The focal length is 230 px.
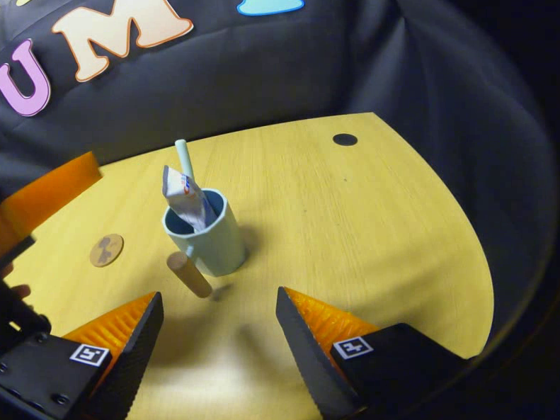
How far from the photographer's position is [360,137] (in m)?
0.485

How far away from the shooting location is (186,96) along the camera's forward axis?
475 millimetres

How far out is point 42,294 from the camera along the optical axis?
0.767ft

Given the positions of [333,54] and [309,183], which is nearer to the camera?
[309,183]

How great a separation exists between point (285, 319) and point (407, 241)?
23.2 centimetres

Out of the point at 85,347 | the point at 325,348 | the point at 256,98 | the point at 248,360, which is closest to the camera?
the point at 85,347

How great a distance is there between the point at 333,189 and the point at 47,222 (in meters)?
0.774

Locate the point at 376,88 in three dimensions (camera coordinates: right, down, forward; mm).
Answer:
(313, -382, 534)

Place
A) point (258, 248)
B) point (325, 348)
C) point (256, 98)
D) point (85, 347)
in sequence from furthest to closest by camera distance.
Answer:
point (256, 98)
point (258, 248)
point (325, 348)
point (85, 347)

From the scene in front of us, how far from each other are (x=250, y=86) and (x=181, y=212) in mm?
454

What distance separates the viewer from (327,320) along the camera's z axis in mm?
111

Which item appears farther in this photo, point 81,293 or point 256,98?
point 256,98

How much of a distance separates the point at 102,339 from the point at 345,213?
1.069 feet

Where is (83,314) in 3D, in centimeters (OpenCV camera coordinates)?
(-29.1, 20.3, 22.2)

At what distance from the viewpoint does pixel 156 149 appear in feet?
1.936

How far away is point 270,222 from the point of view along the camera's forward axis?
34.0 cm

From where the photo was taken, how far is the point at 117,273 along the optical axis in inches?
11.32

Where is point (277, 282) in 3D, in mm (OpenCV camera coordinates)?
(1, 99, 266)

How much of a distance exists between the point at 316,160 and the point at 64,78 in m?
0.714

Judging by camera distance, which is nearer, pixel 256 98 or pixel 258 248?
pixel 258 248

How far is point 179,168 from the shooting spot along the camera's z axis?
494 mm

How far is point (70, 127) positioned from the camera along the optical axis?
0.419m

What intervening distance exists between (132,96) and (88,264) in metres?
0.486
